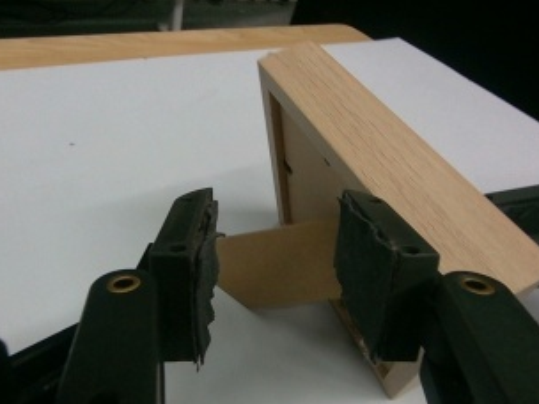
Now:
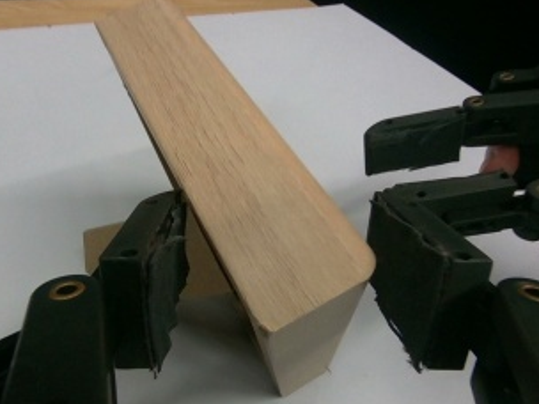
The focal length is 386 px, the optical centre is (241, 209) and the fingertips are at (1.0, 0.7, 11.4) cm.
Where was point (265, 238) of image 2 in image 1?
[457, 239]
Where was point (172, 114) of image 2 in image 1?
[350, 138]
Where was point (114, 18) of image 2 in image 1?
[275, 58]
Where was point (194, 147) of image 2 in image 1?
[376, 166]
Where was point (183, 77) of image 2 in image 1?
[351, 108]
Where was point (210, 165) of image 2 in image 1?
[392, 177]
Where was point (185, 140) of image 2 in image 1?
[367, 160]
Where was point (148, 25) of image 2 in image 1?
[307, 65]
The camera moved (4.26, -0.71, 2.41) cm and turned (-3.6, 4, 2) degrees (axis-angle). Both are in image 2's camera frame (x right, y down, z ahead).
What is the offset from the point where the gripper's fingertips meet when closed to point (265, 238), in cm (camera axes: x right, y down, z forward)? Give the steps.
Match in image 1: (457, 239)
Lens distortion: small
Without the rotation = (457, 239) rotated by (3.6, -4, -2) degrees = (423, 207)
Parallax in x = 423 - 265 = 158 px
Pixels from centre = 423 - 241 = 182 px
Depth = (focal length * move right - pixels from centre * move ahead) / parallax = (386 * 4.26 - 182 * 2.41) / 158 = (1644.36 - 438.62) / 158 = 1205.74 / 158 = 7.6 cm
Right of the camera = (x - centre x) * depth / focal length = (265 - 241) * 7.6 / 386 = 0.5 cm
Down from the camera = (y - centre y) * depth / focal length = (238 - 209) * 7.6 / 386 = 0.6 cm
Offset = (right, down, depth) - fingertips = (0.5, 0.6, 7.6) - (1.0, 0.7, 11.4) = (-0.5, -0.1, -3.8) cm
Between the fingers? maybe
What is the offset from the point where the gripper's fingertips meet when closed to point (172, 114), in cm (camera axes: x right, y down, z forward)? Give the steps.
Match in image 1: (350, 138)
Lens distortion: small
Without the rotation = (350, 138) rotated by (3.6, -4, -2) degrees = (320, 111)
Parallax in x = 320 - 172 = 148 px
Pixels from centre = 320 - 241 = 79 px
Depth = (focal length * move right - pixels from centre * move ahead) / parallax = (386 * 4.26 - 79 * 2.41) / 148 = (1644.36 - 190.39) / 148 = 1453.97 / 148 = 9.8 cm
Right of the camera = (x - centre x) * depth / focal length = (172 - 241) * 9.8 / 386 = -1.8 cm
Down from the camera = (y - centre y) * depth / focal length = (114 - 209) * 9.8 / 386 = -2.4 cm
Offset = (right, down, depth) - fingertips = (-1.8, -2.4, 9.8) - (1.0, 0.7, 11.4) = (-2.8, -3.1, -1.6) cm
Between the fingers? no
